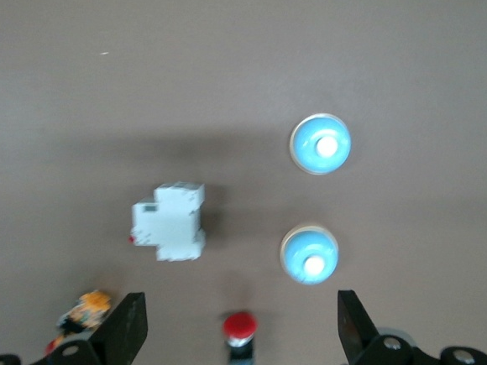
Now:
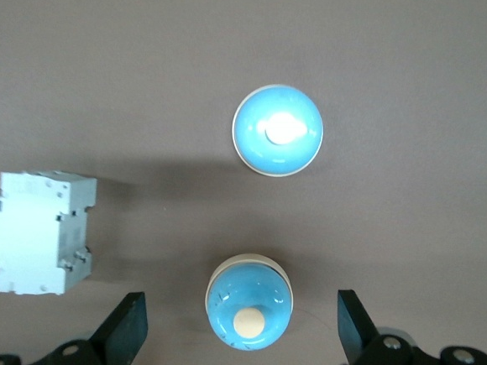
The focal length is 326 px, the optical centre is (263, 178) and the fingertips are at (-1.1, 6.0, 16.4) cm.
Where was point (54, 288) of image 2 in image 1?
[193, 255]
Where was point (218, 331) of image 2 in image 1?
[293, 273]
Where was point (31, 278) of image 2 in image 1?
[179, 250]
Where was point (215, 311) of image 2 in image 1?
[290, 262]
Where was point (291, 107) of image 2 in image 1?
[330, 132]
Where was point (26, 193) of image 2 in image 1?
[171, 200]
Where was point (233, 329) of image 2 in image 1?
[303, 270]
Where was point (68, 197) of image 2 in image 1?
[195, 200]
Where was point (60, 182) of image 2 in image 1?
[191, 191]
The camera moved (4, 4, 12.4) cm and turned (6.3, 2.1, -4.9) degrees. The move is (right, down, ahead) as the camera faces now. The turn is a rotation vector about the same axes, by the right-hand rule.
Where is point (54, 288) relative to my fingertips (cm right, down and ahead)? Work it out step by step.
Same point in image 1: (193, 255)
Lens distortion: small
Corrected for the turn = (193, 255) rotated by (-6.3, -2.1, 4.9) degrees = (170, 288)
Parallax in x = 170 - 54 = 116 px
Pixels from centre = 170 - 263 = -93 px
Depth = (focal length * move right - pixels from centre * move ahead) / parallax = (326 * 4 - (-93) * 12.4) / 116 = (1304 - (-1153.2)) / 116 = 2457.2 / 116 = 21.2 cm
Right of the camera ≈ -13.8 cm
Down from the camera ≈ 7.2 cm
Offset = (right, down, depth) - fingertips = (-13.8, 7.2, 21.2) - (-1.1, 6.0, 16.4) = (-12.7, 1.2, 4.8) cm
Is that point where the fingertips would close? no
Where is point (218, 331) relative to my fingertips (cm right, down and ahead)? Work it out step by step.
Same point in image 1: (293, 273)
Lens distortion: small
Corrected for the turn = (293, 273) rotated by (-6.3, -2.1, 4.9) degrees = (272, 315)
Parallax in x = 272 - 218 = 54 px
Pixels from centre = 272 - 263 = 9 px
Depth = (focal length * move right - pixels from centre * move ahead) / parallax = (326 * 4 - 9 * 12.4) / 54 = (1304 - 111.6) / 54 = 1192.4 / 54 = 22.1 cm
Right of the camera ≈ -3.0 cm
Down from the camera ≈ 10.5 cm
Offset = (right, down, depth) - fingertips = (-3.0, 10.5, 22.1) - (-1.1, 6.0, 16.4) = (-1.9, 4.5, 5.7) cm
Is that point where the fingertips would close? no
